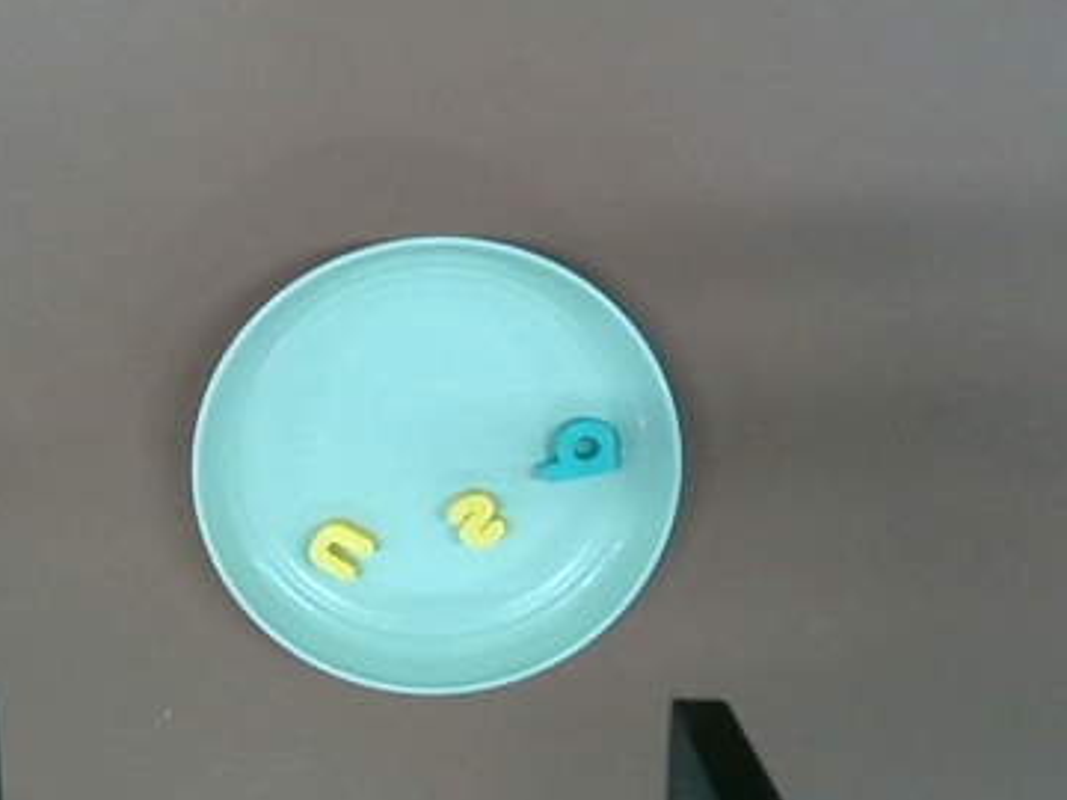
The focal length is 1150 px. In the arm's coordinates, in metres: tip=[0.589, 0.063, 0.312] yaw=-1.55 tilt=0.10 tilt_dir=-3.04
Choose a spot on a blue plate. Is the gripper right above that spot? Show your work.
Blue plate: pixel (407, 377)
Going straight down, the gripper lands at: (377, 292)
Gap right in the picture ≈ 0.011 m
Gap up in the picture ≈ -0.037 m
Picture right, in the arm's axes = (cos(yaw), sin(yaw)) = (cos(-1.55), sin(-1.55)) = (0.021, -1.000)
Picture up, in the arm's axes = (-sin(yaw), cos(yaw)) = (1.000, 0.021)
Move = gap right × picture right + gap up × picture up = 0.011 × (0.021, -1.000) + (-0.037) × (1.000, 0.021) = (-0.037, -0.012) m
New position = tip + move = (0.589, 0.063) + (-0.037, -0.012) = (0.552, 0.051) m
Distance to move = √((-0.037)² + (-0.012)²) = 0.039 m
Lined up (within 0.02 m)? 0.039 ≥ 0.02, so no
